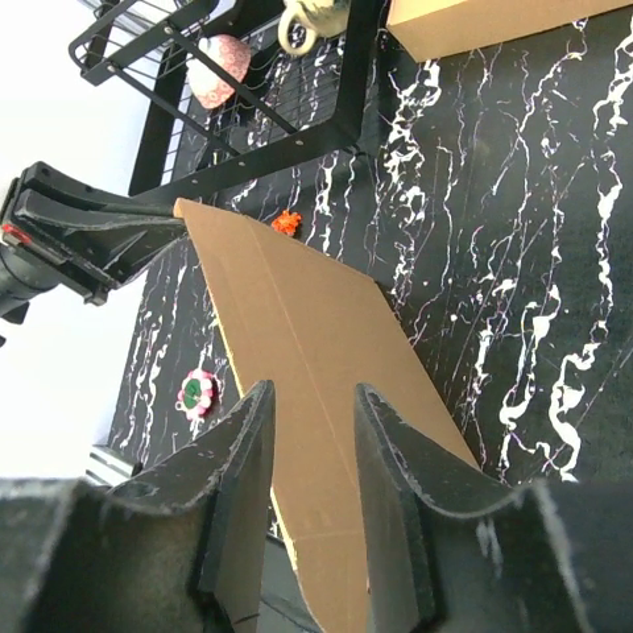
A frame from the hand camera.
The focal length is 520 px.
Q1. How far does the made-up cardboard box at (309, 323) lie from the point of view of this shot?
A1. 37.3cm

Q2. What is the lateral distance, with direction, from the gripper tips to the made-up cardboard box at (309, 323)?
A2. 0.5cm left

